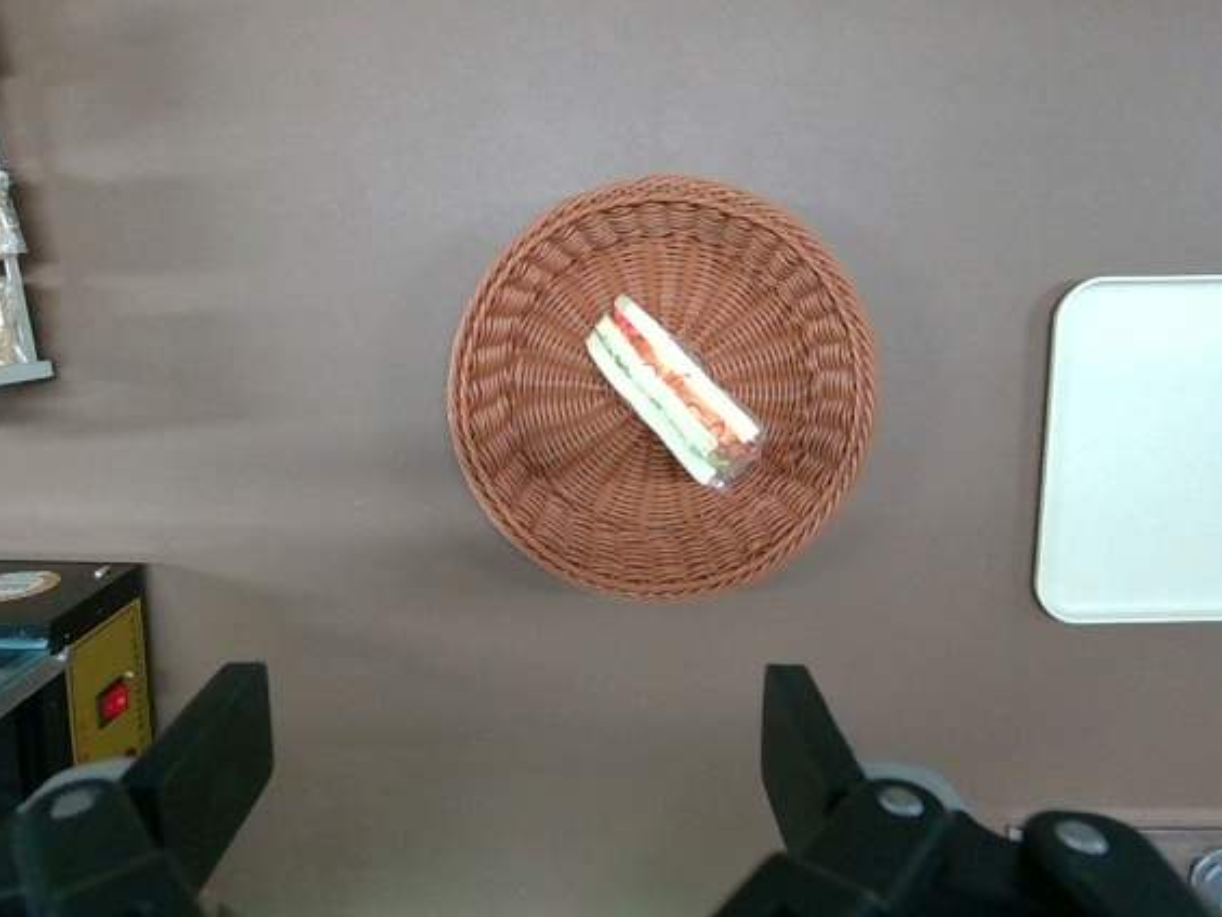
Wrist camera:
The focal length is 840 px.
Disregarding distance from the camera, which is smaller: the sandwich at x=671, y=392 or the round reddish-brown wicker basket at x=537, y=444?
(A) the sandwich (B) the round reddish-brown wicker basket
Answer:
A
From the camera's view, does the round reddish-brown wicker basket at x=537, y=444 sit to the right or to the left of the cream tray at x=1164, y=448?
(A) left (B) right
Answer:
A
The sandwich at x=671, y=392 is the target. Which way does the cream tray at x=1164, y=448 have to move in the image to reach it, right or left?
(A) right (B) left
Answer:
B
